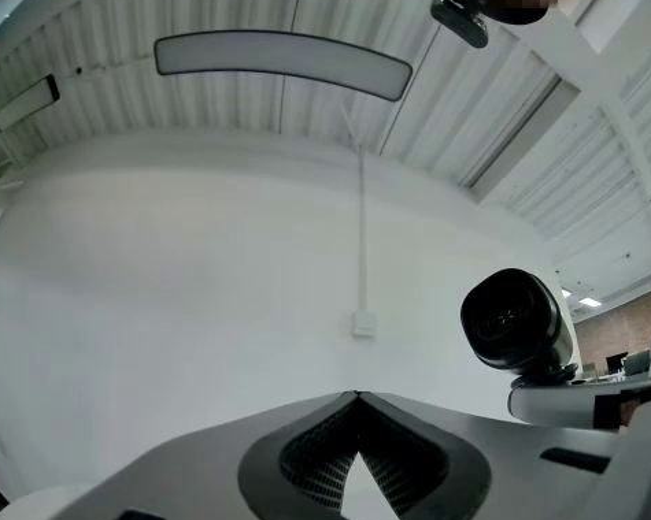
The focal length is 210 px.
farther target (the spot at (474, 241), the spot at (435, 366)):
The spot at (474, 241).
nearer the camera, the spot at (500, 242) or the spot at (270, 230):
The spot at (270, 230).
the spot at (511, 188) camera range:
1321 millimeters.
distant one of the spot at (374, 170), the spot at (247, 210):
The spot at (374, 170).
Euclidean the spot at (435, 366)–the spot at (500, 242):
1135 millimeters.
the spot at (247, 210) to the spot at (474, 241) dist:
1317 millimeters.
